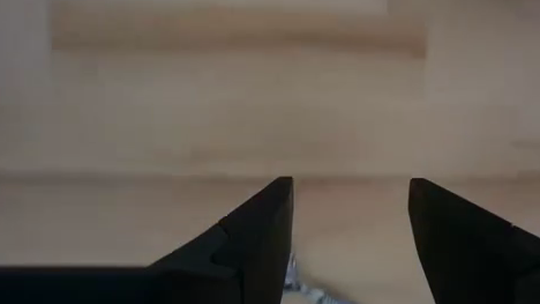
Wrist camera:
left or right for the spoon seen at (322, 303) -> The spoon seen at (322, 303) is positioned to the gripper's left.
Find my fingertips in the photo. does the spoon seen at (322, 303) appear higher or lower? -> In the photo, the spoon seen at (322, 303) appears lower than the fingertips.
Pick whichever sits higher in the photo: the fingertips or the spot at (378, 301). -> The fingertips are higher in the photo.
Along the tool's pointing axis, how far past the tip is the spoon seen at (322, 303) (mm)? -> Looking down the gripper's axis, the fingertips are behind the spoon seen at (322, 303) by 81mm.
